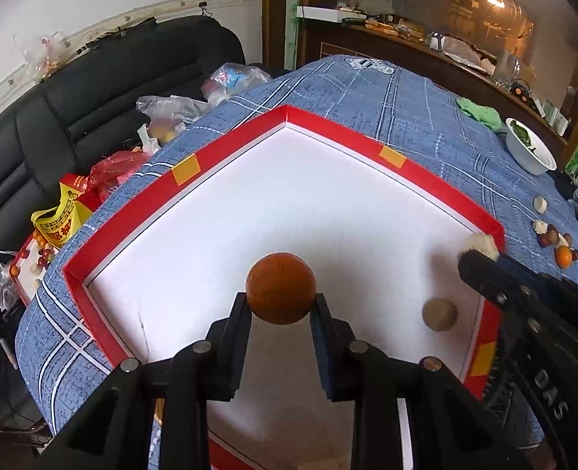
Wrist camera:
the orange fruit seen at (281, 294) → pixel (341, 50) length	106.7 cm
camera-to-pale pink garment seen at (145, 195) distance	not in frame
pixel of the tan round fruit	(440, 314)
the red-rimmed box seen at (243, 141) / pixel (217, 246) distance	10.8 cm
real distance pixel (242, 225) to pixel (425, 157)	23.0 cm
